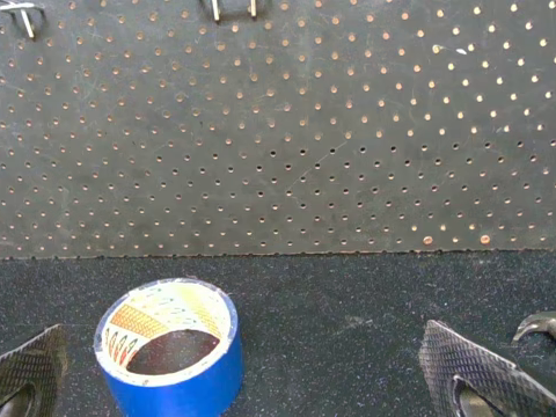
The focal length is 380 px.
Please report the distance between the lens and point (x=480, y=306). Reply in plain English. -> Point (x=480, y=306) appears at a camera distance of 12.3 inches.
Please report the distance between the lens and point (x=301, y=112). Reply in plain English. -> Point (x=301, y=112) appears at a camera distance of 12.5 inches.
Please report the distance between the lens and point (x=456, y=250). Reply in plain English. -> Point (x=456, y=250) appears at a camera distance of 14.6 inches.
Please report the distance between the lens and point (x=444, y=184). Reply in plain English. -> Point (x=444, y=184) appears at a camera distance of 13.5 inches.
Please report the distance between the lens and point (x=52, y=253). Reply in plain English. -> Point (x=52, y=253) appears at a camera distance of 14.9 inches.
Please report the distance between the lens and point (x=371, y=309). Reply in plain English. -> Point (x=371, y=309) appears at a camera distance of 12.2 inches.
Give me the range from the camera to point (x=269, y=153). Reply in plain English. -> Point (x=269, y=153) lies at roughly 13.1 inches from the camera.
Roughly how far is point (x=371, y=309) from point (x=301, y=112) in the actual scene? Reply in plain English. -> As the crow flies, point (x=371, y=309) to point (x=301, y=112) is 6.7 inches.
